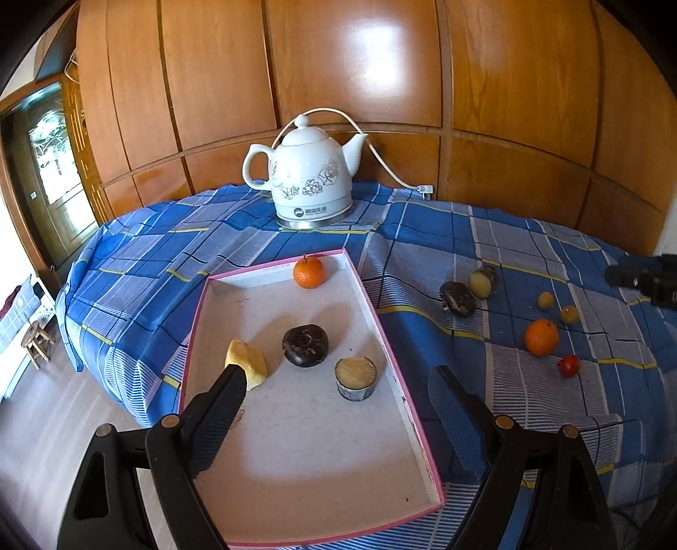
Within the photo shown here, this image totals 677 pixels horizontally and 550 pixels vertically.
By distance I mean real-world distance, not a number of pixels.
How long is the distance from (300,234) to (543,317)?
1.307ft

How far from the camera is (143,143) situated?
63.6 cm

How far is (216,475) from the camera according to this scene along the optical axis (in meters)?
0.160

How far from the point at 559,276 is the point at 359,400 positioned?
381 millimetres

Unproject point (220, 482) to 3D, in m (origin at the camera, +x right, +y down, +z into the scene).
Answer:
(-0.095, 0.153, 0.156)

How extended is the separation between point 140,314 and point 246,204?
0.344 m

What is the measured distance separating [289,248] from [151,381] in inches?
11.04

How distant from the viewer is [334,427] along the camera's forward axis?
0.194 meters

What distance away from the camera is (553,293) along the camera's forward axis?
0.290m

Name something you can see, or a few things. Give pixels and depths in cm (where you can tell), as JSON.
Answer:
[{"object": "wall panels", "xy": [355, 63]}, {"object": "tray", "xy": [393, 368], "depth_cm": 20.3}, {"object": "small red fruit", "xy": [569, 366]}, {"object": "orange", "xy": [541, 336], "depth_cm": 21.0}, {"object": "kettle", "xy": [304, 173], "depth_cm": 39.0}, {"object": "tablecloth", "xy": [423, 237], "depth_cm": 39.9}]

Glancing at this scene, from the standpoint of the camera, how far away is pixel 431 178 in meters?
0.519

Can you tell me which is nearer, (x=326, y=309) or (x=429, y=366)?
(x=429, y=366)

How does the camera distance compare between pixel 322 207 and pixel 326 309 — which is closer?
pixel 326 309

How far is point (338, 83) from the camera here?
426mm

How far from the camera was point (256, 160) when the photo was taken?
0.617 meters

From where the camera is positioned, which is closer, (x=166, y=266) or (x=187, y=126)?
(x=166, y=266)

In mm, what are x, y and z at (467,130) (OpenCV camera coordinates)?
(275, -345, 415)

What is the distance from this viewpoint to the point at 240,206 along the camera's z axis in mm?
534
